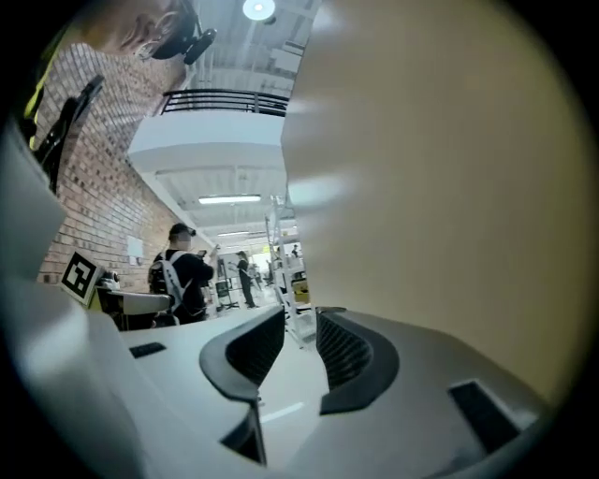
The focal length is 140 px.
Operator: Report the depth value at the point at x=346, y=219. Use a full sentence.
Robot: The camera sees the point at x=346, y=219 at a depth of 29.6 centimetres.
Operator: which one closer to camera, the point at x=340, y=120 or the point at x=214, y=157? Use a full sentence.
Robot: When the point at x=340, y=120 and the point at x=214, y=157 are compared by distance to the camera, the closer is the point at x=340, y=120.
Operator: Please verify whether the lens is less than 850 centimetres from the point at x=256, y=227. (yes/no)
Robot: Yes
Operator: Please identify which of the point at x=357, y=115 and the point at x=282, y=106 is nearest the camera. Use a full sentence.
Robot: Between the point at x=357, y=115 and the point at x=282, y=106, the one closer to the camera is the point at x=357, y=115.
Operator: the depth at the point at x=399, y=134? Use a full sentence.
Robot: In camera coordinates, the point at x=399, y=134 has a depth of 14.4 centimetres.
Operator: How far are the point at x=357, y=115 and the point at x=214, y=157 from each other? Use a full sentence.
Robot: Measured in 3D, the distance from the point at x=357, y=115 to the point at x=214, y=157 is 195.4 centimetres.
